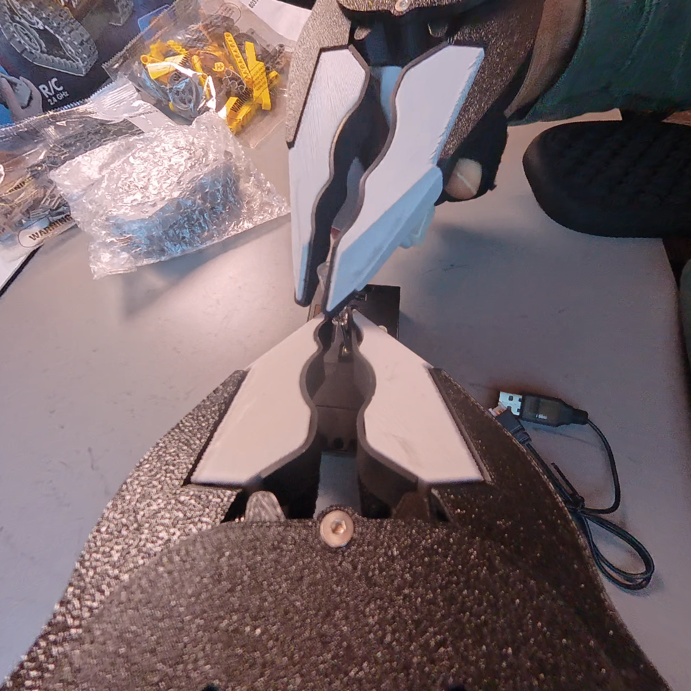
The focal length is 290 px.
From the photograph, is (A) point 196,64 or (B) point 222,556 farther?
(A) point 196,64

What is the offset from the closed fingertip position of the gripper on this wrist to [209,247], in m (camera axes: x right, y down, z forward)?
(-0.110, -0.066, 0.083)

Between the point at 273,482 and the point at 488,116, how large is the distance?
12.9 centimetres

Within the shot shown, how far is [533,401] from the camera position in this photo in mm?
167

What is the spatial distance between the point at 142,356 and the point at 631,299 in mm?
341

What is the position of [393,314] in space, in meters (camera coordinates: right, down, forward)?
(0.027, -0.018, 0.166)

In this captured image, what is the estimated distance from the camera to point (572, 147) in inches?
9.65

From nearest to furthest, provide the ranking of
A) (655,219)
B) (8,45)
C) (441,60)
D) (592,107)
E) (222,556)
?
1. (222,556)
2. (441,60)
3. (592,107)
4. (655,219)
5. (8,45)

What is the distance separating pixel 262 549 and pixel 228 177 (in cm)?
26.0

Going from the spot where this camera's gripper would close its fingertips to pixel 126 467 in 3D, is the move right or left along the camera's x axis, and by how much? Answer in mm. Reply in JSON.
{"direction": "left", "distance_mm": 125}

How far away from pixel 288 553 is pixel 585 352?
0.220m

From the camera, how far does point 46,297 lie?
0.713ft

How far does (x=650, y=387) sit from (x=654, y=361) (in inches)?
0.76

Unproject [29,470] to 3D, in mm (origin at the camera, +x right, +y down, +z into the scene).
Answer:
(-181, 71, 166)

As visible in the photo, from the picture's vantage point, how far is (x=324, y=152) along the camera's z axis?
4.53 inches

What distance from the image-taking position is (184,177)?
8.49 inches

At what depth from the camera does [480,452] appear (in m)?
0.070

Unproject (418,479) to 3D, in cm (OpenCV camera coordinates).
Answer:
(1.6, 3.0, 6.4)

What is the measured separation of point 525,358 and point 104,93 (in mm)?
476

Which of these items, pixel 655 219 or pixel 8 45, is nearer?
pixel 655 219

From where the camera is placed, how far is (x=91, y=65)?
0.332m

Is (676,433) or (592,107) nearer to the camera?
(676,433)

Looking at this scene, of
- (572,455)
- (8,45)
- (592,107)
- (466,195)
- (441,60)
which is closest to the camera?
(441,60)

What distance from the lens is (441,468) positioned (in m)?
0.067

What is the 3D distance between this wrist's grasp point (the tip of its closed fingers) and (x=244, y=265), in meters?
0.119

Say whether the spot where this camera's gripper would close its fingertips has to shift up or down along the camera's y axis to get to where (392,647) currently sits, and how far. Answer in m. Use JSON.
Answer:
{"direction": "down", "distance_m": 0.056}

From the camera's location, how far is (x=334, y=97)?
0.379ft
